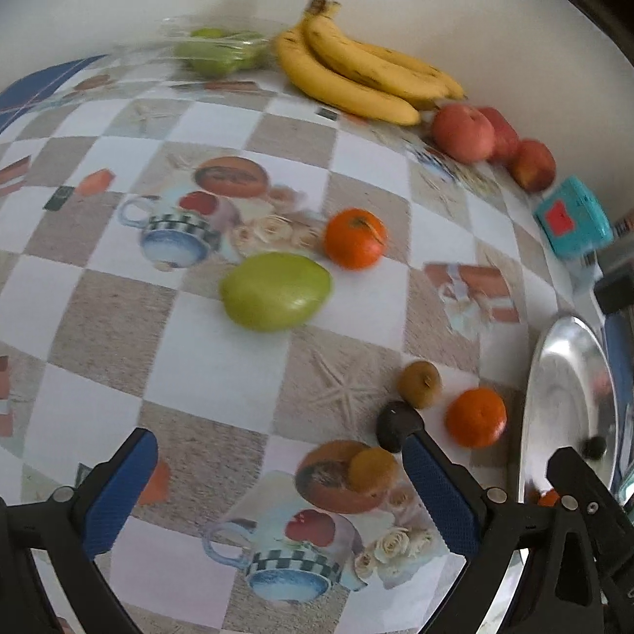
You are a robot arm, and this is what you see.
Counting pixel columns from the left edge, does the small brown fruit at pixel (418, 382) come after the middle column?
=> Yes
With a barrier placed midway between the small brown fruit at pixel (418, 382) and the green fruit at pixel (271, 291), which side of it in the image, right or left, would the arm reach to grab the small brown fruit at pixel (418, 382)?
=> Right
